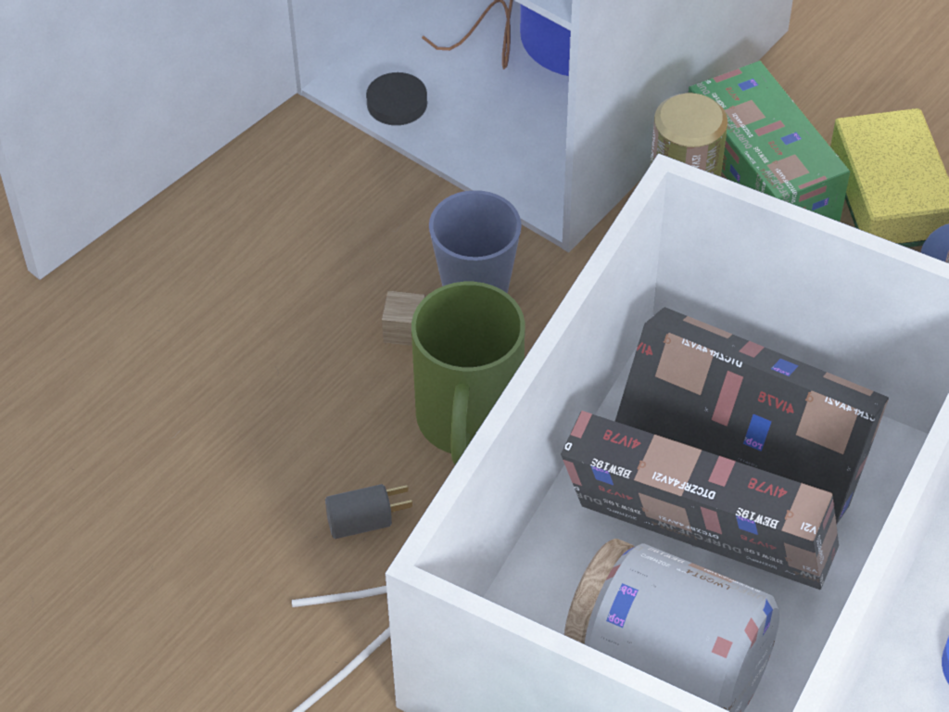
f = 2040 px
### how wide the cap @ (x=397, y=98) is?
0.05 meters.

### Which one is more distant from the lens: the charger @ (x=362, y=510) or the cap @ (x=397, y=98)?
The cap.

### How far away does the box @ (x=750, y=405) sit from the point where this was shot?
1.40 meters.

